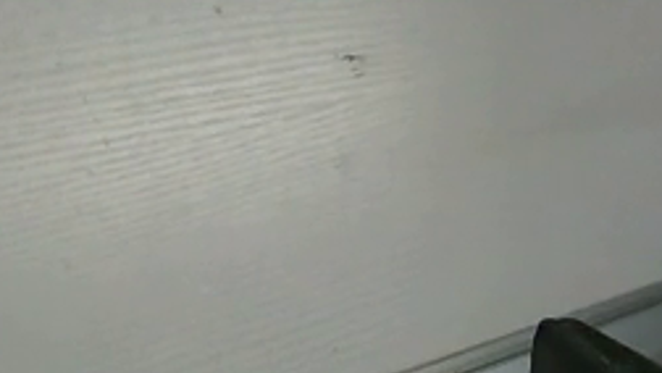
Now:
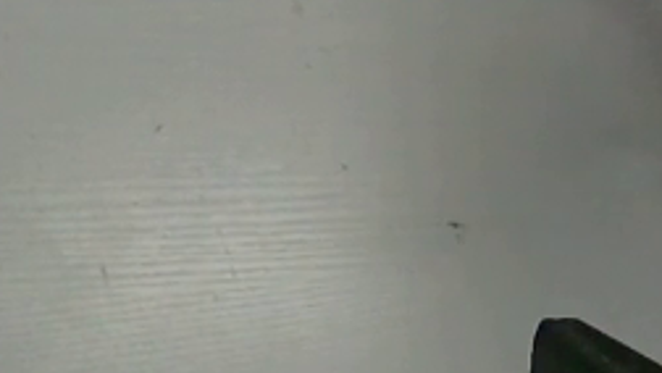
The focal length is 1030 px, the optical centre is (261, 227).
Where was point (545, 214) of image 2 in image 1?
[450, 31]
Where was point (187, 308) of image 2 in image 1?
[62, 188]
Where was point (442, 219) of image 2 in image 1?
[336, 52]
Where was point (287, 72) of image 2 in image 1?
out of view
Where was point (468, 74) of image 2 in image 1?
out of view
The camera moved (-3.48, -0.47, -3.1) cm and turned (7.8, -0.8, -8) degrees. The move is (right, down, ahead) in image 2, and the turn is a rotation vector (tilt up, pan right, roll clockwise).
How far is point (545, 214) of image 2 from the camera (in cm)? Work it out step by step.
Same point in image 1: (450, 31)
Lens distortion: small
With the camera's turn undone = (450, 31) rotated by (-7.8, 0.8, 8) degrees = (477, 201)
Parallax in x = 477 − 545 = -68 px
Pixels from centre = 477 − 261 = 216 px
Depth = (focal length × move right − pixels from centre × move ahead) ÷ parallax = (1030 × (-3.48) − 216 × (-3.1)) ÷ (-68) = (-3584.4 − (-669.6)) ÷ (-68) = -2914.8 ÷ (-68) = 42.9 cm
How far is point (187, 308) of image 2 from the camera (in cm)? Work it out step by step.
Same point in image 1: (62, 188)
Lens distortion: small
With the camera's turn undone = (62, 188) rotated by (-7.8, 0.8, 8) degrees = (74, 302)
Parallax in x = 74 − 187 = -113 px
Pixels from centre = 74 − 261 = -187 px
Depth = (focal length × move right − pixels from centre × move ahead) ÷ parallax = (1030 × (-3.48) − (-187) × (-3.1)) ÷ (-113) = (-3584.4 − 579.7) ÷ (-113) = -4164.1 ÷ (-113) = 36.9 cm
